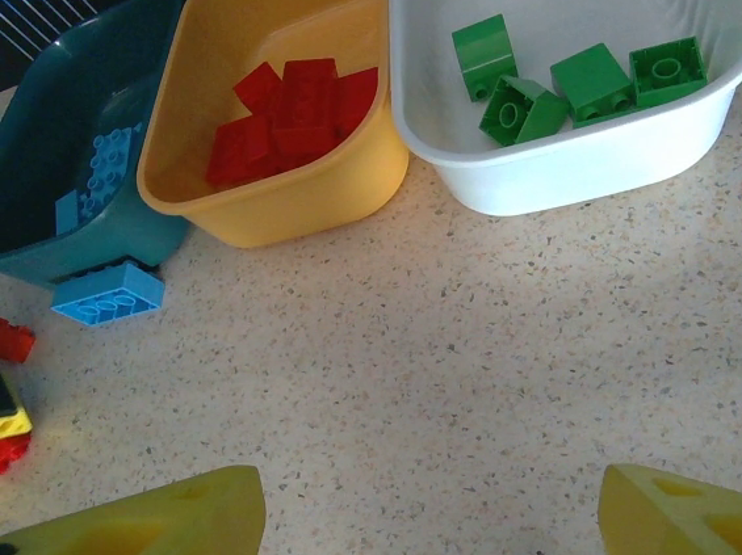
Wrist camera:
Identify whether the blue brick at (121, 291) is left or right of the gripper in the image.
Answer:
Left.
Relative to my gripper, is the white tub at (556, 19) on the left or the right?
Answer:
Right.
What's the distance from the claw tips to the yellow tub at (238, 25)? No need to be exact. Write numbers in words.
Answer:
Forty-three centimetres.
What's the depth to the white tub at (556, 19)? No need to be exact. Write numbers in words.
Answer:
Thirty-three centimetres.
